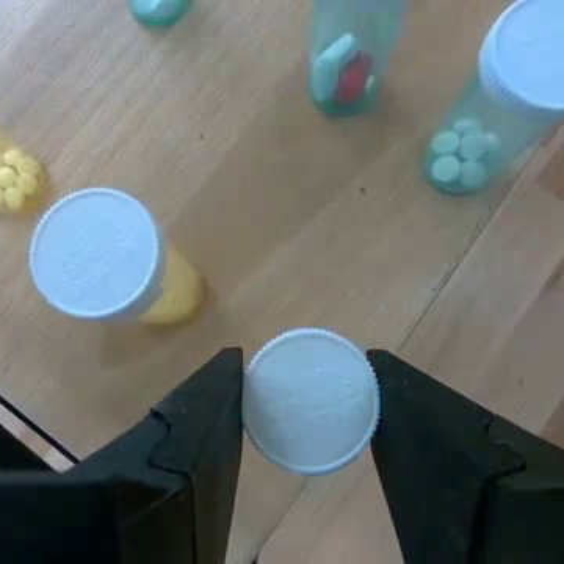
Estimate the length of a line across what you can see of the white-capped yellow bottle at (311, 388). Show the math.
True span ≈ 2.6 cm
Edges: (311, 328), (311, 475)
Span in the image = 475 - 328 = 147 px
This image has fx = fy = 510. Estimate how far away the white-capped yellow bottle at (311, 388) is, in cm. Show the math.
Depth = focal length · true span / span in the image = 510 · 2.6 / 147 = 9.0 cm
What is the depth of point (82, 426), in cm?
15.8
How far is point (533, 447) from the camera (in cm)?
6.5
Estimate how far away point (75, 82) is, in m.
0.17
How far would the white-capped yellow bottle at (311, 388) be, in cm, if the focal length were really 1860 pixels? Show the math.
Depth = focal length · true span / span in the image = 1860 · 2.6 / 147 = 32.9 cm
